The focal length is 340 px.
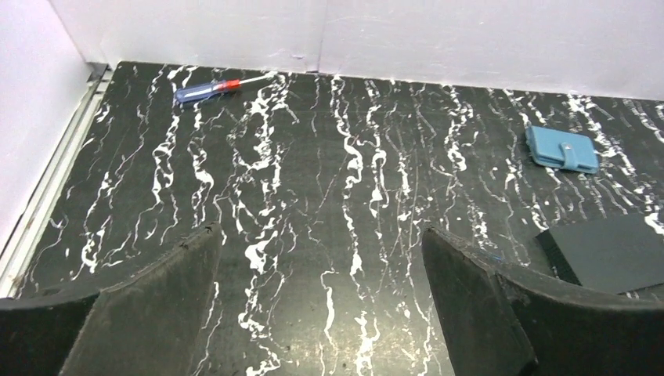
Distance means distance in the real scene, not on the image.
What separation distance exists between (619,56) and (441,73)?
31.7 cm

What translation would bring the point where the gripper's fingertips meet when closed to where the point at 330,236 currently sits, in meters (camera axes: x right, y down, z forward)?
(0.009, 0.042, 0.296)

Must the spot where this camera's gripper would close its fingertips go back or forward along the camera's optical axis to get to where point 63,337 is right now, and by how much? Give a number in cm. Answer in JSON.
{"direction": "back", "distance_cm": 8.8}

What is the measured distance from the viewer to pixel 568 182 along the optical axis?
1.787 feet

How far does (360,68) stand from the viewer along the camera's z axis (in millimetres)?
612

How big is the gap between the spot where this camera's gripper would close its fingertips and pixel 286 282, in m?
0.277

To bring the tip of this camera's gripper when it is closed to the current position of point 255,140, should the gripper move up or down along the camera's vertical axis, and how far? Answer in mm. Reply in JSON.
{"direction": "up", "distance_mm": 95}

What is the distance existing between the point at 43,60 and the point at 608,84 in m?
0.973

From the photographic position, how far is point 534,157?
55.4 cm

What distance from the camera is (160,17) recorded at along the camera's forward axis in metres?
0.519

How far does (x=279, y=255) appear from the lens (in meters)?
0.424

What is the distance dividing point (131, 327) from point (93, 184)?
17.70 inches

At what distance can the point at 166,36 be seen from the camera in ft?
1.790

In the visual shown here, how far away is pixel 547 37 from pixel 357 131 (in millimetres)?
366

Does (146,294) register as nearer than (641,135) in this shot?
Yes

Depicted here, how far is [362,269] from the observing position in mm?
426

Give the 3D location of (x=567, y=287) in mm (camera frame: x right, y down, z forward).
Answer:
(59, 23, 81)

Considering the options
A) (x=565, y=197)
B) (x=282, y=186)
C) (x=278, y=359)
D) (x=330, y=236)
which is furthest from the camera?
(x=565, y=197)

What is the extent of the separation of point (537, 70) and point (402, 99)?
267 mm

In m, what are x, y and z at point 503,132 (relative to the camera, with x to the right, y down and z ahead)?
(0.310, -0.102, 0.589)

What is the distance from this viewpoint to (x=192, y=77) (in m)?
0.573

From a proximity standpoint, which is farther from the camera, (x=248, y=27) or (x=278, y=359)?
(x=248, y=27)

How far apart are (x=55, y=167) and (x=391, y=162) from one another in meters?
0.475

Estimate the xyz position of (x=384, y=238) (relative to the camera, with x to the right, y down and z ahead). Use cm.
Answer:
(7.8, 6.3, 45.3)

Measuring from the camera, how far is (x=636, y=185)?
1.830 feet

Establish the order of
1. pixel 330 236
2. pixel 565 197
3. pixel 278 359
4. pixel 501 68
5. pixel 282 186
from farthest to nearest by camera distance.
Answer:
pixel 501 68, pixel 565 197, pixel 282 186, pixel 330 236, pixel 278 359

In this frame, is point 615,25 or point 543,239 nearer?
point 543,239
